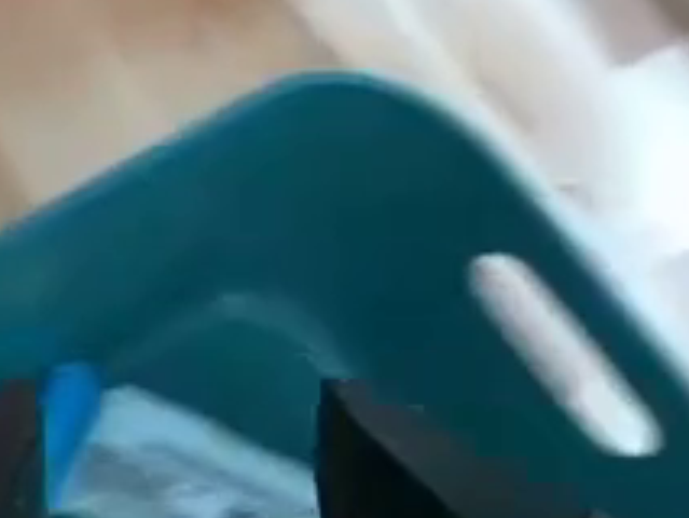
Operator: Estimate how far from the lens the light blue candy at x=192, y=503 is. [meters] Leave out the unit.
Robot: 0.222
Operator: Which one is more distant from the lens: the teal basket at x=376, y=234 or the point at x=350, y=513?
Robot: teal basket at x=376, y=234
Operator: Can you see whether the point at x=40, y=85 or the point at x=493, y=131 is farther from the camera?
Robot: point at x=493, y=131
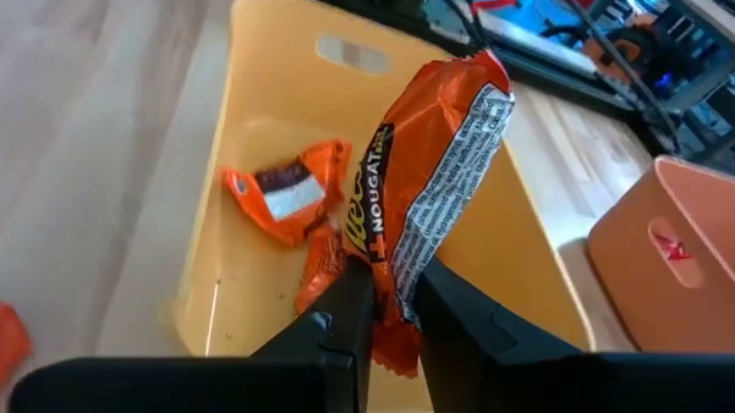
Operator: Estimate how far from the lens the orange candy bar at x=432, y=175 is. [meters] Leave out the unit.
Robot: 0.088
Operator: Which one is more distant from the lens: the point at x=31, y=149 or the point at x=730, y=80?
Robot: point at x=730, y=80
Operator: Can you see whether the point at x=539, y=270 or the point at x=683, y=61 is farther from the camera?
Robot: point at x=683, y=61
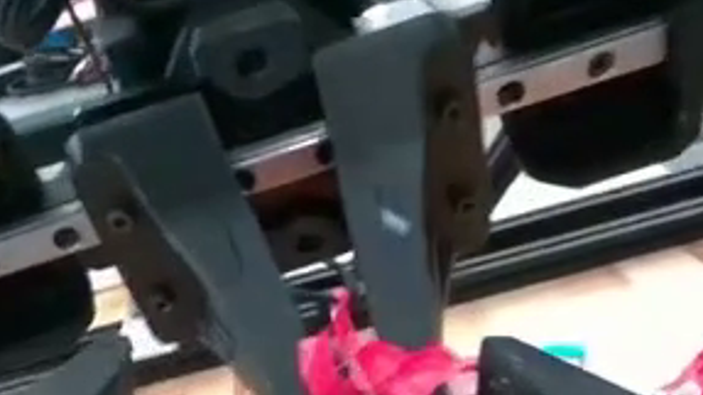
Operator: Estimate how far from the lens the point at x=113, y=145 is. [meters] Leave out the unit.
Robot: 0.143
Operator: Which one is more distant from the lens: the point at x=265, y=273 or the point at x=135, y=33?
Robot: point at x=135, y=33
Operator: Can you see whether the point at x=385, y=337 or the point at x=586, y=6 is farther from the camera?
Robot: point at x=586, y=6
